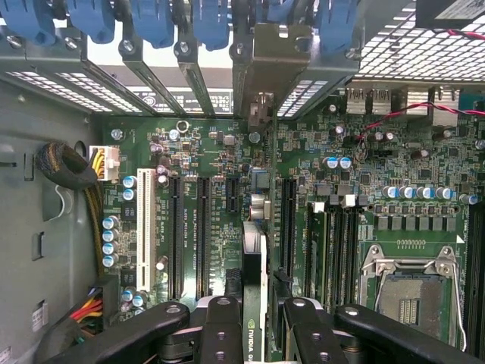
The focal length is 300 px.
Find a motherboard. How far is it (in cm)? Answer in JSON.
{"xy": [317, 208], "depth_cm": 20.3}
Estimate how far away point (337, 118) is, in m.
0.218
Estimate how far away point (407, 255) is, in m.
0.224
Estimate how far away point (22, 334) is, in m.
0.150
